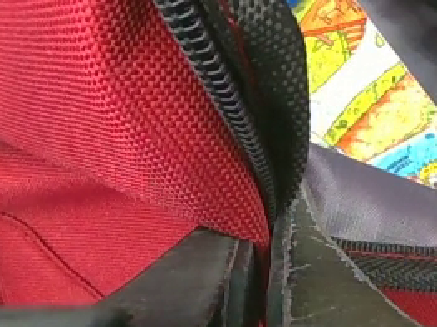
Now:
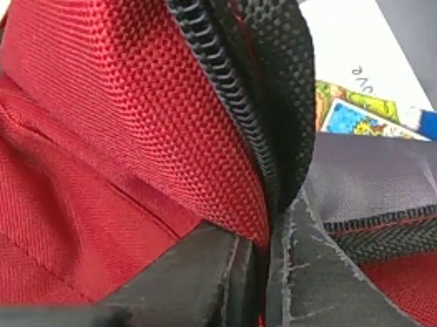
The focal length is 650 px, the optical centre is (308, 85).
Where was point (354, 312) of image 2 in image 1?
on the gripper
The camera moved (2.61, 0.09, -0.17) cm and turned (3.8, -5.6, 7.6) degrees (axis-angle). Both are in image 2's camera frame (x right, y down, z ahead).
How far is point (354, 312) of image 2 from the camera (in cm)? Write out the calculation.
In image 1: it moves with the camera, so can't triangulate
Estimated depth ~ 7.6 cm
